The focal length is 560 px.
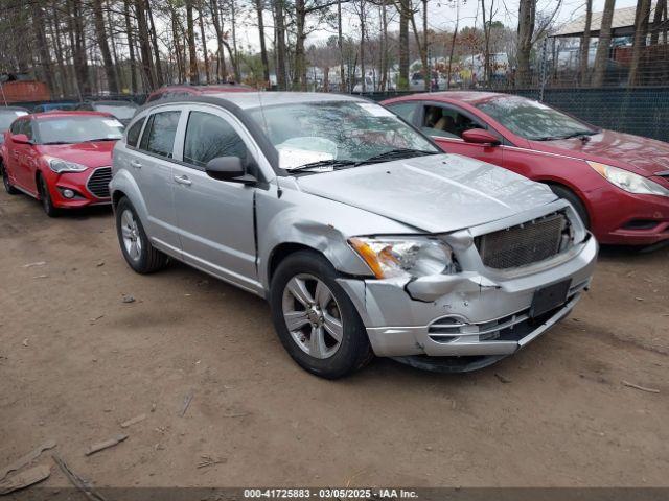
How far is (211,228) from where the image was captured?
4.27 m

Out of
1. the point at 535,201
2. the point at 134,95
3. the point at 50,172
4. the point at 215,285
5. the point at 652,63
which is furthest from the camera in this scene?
the point at 134,95

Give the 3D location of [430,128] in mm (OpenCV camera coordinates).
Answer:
(1150, -1465, 6711)

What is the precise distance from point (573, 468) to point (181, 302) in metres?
3.44

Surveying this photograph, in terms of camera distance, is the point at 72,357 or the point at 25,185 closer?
the point at 72,357

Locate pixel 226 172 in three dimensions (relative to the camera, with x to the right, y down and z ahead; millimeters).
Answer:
(-717, -516, 3699)

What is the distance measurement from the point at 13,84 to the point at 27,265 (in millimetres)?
27663

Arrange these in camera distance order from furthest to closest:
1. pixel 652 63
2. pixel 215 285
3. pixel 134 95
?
pixel 134 95
pixel 652 63
pixel 215 285

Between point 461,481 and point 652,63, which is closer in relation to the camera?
point 461,481

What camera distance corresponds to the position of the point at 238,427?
3.09m

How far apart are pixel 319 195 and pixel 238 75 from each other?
23.0 metres

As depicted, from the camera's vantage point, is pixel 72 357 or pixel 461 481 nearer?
pixel 461 481

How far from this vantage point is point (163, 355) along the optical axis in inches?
156

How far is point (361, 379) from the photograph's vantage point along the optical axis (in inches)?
138

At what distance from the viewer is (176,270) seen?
5.84 m

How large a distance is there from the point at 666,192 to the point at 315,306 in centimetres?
371

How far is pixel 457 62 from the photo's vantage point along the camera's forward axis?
19.3m

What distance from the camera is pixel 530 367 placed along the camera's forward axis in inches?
140

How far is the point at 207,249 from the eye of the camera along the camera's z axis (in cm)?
439

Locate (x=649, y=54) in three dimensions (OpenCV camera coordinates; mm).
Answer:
(5750, -3576, 10180)

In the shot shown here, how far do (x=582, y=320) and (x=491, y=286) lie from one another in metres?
1.64

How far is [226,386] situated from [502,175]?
2.35 meters

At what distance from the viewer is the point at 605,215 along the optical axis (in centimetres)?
521
